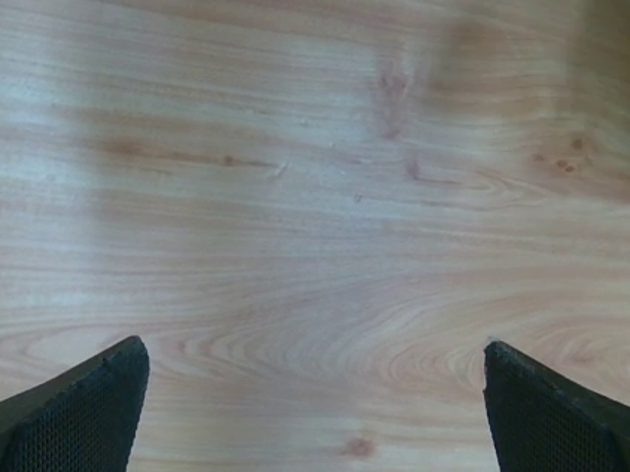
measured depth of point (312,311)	256mm.
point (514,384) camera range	124mm.
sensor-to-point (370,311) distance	263mm.
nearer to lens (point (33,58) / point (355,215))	Point (33,58).
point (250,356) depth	256mm.
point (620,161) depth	269mm.
